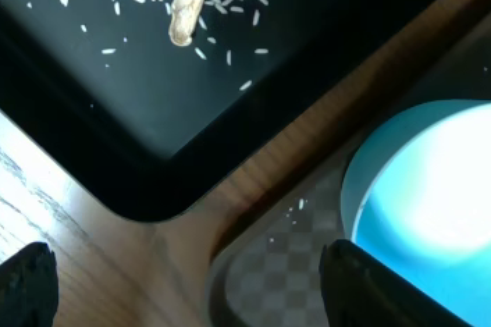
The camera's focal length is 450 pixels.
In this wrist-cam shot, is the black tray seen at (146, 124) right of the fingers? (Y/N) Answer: N.
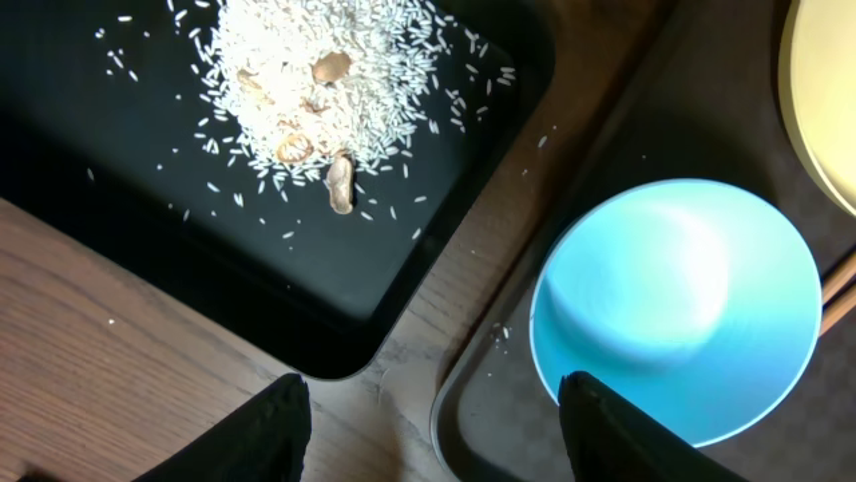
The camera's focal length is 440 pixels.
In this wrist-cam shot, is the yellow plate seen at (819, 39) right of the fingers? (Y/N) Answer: Y.
